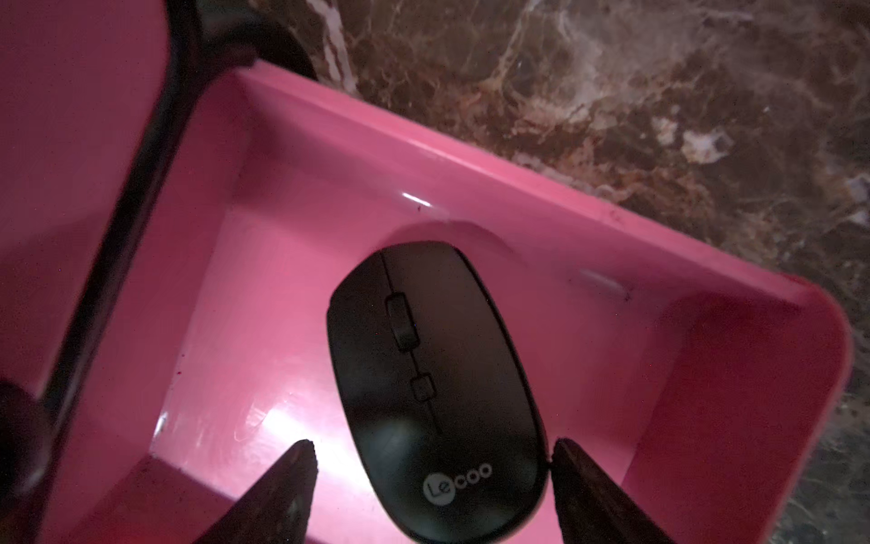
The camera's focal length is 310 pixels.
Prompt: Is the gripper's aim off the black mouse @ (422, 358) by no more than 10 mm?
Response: no

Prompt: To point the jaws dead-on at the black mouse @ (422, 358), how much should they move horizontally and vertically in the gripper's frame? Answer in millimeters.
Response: left: 3, then up: 26

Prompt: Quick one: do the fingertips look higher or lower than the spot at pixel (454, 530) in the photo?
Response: higher

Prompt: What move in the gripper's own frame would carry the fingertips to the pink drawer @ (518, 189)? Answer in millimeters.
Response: right: 23, then up: 71, then forward: 24

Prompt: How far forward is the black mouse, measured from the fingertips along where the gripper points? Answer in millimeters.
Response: 10

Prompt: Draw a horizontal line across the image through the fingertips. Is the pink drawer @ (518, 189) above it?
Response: yes

